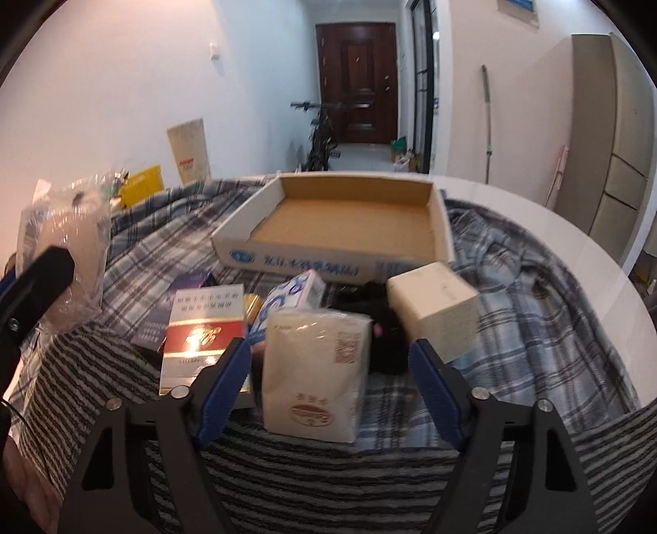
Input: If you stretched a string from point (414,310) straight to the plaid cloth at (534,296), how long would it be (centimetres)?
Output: 18.2
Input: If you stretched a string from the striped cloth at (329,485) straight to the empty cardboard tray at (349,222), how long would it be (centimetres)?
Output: 28.5
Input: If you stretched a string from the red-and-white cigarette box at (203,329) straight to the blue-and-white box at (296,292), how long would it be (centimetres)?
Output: 7.1
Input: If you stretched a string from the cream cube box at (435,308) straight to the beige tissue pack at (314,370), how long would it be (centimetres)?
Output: 7.4
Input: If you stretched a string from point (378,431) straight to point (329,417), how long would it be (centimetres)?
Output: 4.3
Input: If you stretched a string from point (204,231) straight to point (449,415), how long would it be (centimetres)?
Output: 37.7
